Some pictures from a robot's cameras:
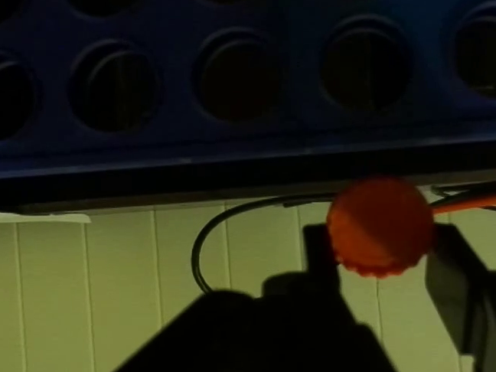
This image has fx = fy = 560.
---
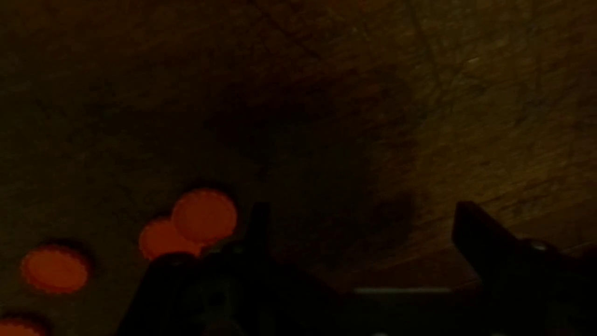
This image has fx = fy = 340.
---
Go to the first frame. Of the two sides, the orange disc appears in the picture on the right.
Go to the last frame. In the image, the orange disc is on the left.
